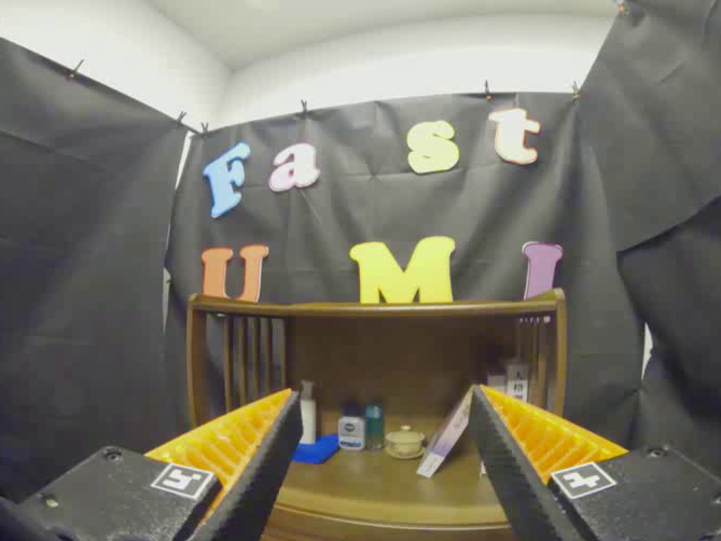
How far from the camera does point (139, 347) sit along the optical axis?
46.28 inches

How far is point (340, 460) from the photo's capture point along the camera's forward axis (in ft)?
2.20

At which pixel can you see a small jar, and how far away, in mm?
(350, 429), 711 mm

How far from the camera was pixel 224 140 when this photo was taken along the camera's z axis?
5.427 ft

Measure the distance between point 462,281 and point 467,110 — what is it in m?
0.86

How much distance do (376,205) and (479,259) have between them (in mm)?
443

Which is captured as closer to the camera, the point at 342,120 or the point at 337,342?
the point at 337,342

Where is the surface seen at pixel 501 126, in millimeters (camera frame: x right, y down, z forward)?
(561, -666, 1204)

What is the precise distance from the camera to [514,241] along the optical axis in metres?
1.08

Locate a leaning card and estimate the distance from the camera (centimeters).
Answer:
[445, 448], 53.3 centimeters

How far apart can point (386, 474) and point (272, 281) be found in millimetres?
919

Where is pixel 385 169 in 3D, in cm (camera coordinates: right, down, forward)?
(9.3, -45.4, 131.4)

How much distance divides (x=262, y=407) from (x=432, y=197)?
1.19 meters

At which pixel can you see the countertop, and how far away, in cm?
(383, 483), 55.6 cm

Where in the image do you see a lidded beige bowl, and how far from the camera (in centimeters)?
(404, 442), 65.5 centimeters

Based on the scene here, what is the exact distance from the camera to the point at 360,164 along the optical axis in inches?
53.41

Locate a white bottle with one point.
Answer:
(307, 411)

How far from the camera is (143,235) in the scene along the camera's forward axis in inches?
51.23

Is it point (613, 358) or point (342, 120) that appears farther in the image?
point (342, 120)

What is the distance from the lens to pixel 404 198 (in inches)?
49.36

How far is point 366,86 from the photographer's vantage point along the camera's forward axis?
6.469 feet

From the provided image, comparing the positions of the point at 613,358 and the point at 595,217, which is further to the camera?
the point at 595,217
